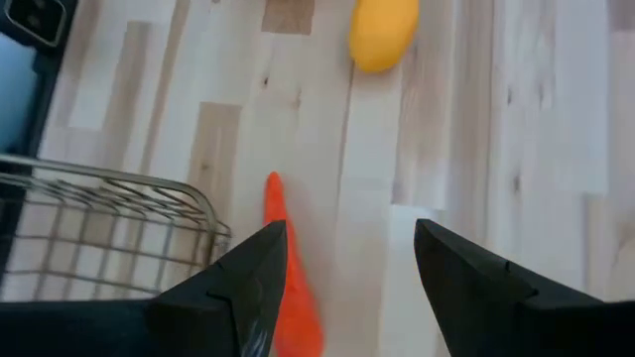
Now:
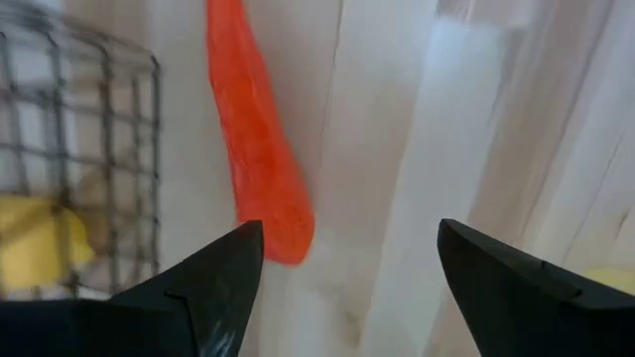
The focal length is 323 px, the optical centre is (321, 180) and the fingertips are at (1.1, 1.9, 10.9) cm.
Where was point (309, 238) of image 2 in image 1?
[321, 348]
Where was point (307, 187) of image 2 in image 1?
[319, 315]
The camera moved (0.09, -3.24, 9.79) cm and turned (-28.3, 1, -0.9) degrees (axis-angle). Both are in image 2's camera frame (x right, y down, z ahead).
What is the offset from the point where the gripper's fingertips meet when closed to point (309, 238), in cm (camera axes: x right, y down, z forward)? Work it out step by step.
Same point in image 1: (321, 348)
Lens distortion: small
Corrected for the turn = (321, 348) rotated by (28.3, -1, 0.9) degrees = (314, 175)
Shift in y = 175 - 238 = -63 px
Pixels from centre = 175 - 180 = -5 px
Depth = (focal length * move down - pixels from centre * move ahead) / shift = (323 * (-3.24) - (-5) * 9.79) / (-63) = (-1046.52 - (-48.95)) / (-63) = -997.57 / (-63) = 15.8 cm
Right of the camera = (x - centre x) * depth / focal length = (309 - 321) * 15.8 / 323 = -0.6 cm
Down from the camera = (y - centre y) * depth / focal length = (238 - 180) * 15.8 / 323 = 2.8 cm
From the fingertips = (right, down, depth) - fingertips = (-0.6, 2.8, 15.8) - (1.1, 1.9, 10.9) = (-1.7, 0.9, 4.9) cm
Between the fingers? no
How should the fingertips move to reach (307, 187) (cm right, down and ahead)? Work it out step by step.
Same point in image 1: (319, 315)
Lens distortion: small
Corrected for the turn = (319, 315) rotated by (28.3, -1, 0.9) degrees = (313, 148)
Shift in y = 148 - 187 = -39 px
Pixels from centre = 148 - 180 = -32 px
Depth = (focal length * move down - pixels from centre * move ahead) / shift = (323 * (-3.24) - (-32) * 9.79) / (-39) = (-1046.52 - (-313.28)) / (-39) = -733.24 / (-39) = 18.8 cm
Right of the camera = (x - centre x) * depth / focal length = (307 - 321) * 18.8 / 323 = -0.8 cm
Down from the camera = (y - centre y) * depth / focal length = (187 - 180) * 18.8 / 323 = 0.4 cm
From the fingertips = (right, down, depth) - fingertips = (-0.8, 0.4, 18.8) - (1.1, 1.9, 10.9) = (-1.9, -1.5, 7.9) cm
Between the fingers? no
